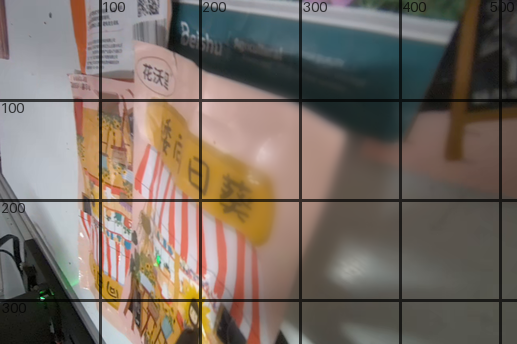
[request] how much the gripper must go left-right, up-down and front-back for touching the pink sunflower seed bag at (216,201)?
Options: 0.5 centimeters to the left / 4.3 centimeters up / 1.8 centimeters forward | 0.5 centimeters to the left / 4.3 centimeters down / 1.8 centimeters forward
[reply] 0.5 centimeters to the left / 4.3 centimeters up / 1.8 centimeters forward
